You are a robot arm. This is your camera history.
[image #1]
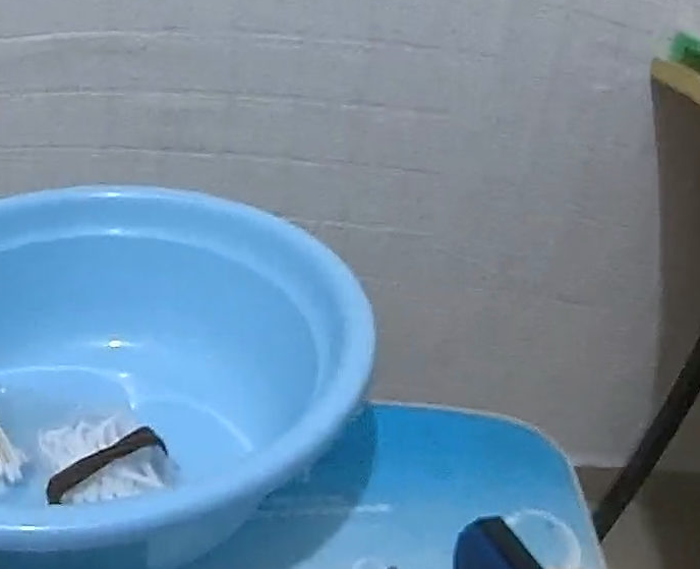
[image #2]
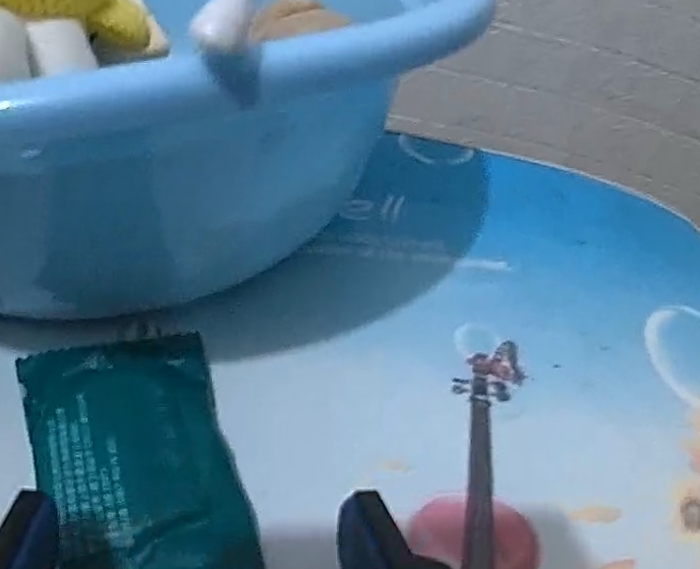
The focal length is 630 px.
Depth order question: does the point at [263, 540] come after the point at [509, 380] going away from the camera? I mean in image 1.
No
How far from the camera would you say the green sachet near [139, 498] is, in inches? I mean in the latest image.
5.1 in
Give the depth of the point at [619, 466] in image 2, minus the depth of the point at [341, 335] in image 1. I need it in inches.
-3.3 in
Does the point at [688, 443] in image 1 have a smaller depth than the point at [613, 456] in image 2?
No
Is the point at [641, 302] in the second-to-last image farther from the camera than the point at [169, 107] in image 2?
Yes
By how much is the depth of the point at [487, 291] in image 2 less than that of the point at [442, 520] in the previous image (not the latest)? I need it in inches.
3.4 in
